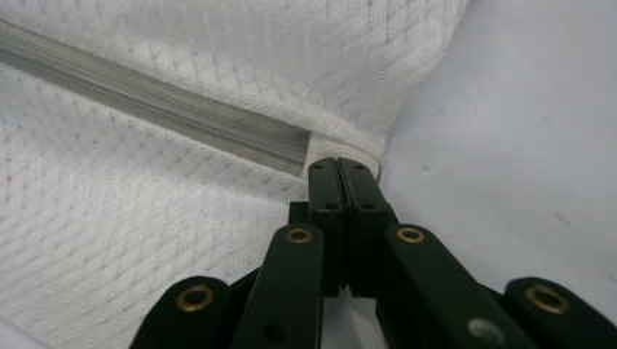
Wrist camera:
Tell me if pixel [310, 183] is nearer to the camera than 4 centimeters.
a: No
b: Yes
a
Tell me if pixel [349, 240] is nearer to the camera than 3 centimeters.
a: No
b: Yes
a
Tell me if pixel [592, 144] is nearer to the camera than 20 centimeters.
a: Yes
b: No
a
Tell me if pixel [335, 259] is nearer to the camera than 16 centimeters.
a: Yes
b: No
a
